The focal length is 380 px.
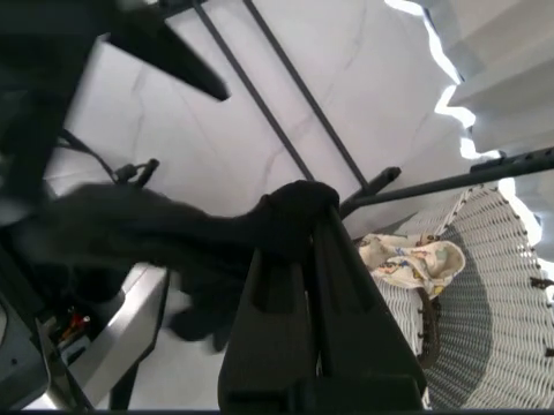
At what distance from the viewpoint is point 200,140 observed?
0.975 metres

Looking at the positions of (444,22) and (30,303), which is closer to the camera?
(30,303)

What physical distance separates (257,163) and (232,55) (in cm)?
30.7

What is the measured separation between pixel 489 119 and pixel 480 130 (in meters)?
0.047

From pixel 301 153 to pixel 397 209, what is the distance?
0.359 meters

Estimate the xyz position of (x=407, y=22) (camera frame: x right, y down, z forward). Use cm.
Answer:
(44.4, -63.0, 128.1)

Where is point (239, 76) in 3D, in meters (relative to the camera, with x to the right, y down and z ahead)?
(-0.105, -0.363, 1.034)

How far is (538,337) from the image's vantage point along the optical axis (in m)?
0.737

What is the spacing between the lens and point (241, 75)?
3.405 feet

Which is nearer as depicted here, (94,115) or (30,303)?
(30,303)

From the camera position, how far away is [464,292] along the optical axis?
0.898 meters

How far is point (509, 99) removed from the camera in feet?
3.886

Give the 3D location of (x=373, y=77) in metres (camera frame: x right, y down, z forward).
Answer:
(0.307, -0.416, 1.209)

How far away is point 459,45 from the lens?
49.90 inches

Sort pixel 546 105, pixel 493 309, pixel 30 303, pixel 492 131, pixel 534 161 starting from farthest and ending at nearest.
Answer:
pixel 492 131 > pixel 546 105 > pixel 493 309 > pixel 534 161 > pixel 30 303

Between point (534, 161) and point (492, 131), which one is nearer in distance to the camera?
point (534, 161)

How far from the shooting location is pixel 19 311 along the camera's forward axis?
1.286 ft

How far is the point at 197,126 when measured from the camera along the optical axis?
3.201 feet

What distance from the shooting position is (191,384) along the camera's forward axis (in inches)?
35.77

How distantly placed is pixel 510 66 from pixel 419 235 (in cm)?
82.5

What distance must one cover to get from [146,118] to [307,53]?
0.523 metres

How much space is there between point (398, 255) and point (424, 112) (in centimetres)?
82.1

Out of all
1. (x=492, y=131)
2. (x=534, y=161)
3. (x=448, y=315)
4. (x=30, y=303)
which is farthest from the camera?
(x=492, y=131)
